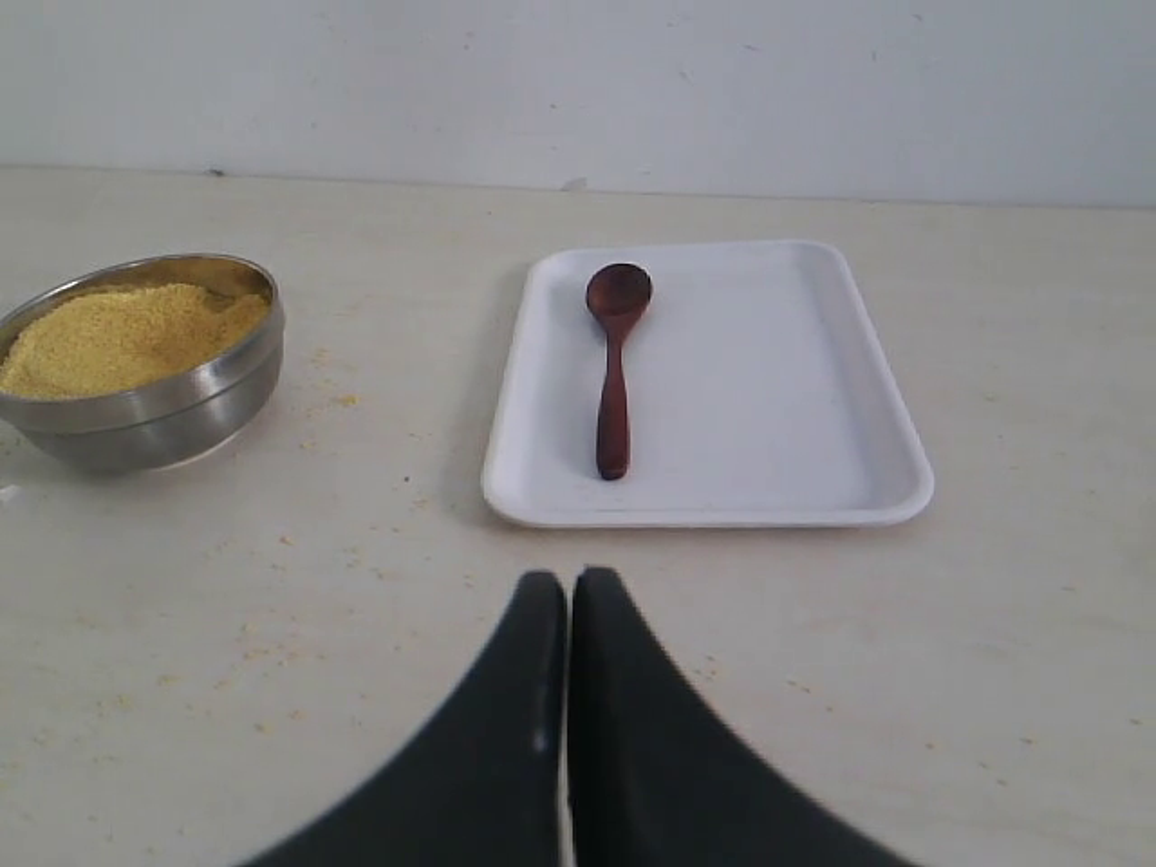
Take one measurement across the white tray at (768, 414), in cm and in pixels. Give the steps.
Real span: about 19.7 cm
Edges: (503, 388), (895, 381)
Span in the image = sqrt((895 - 503)^2 + (388 - 381)^2) = 392 px
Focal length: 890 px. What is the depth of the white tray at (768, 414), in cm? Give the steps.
Depth = focal length * real span / span in the image = 890 * 19.7 / 392 = 44.7 cm
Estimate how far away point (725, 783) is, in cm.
7.1
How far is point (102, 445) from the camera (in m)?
0.403
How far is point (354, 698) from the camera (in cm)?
32.4
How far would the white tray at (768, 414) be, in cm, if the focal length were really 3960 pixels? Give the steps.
Depth = focal length * real span / span in the image = 3960 * 19.7 / 392 = 199.0 cm
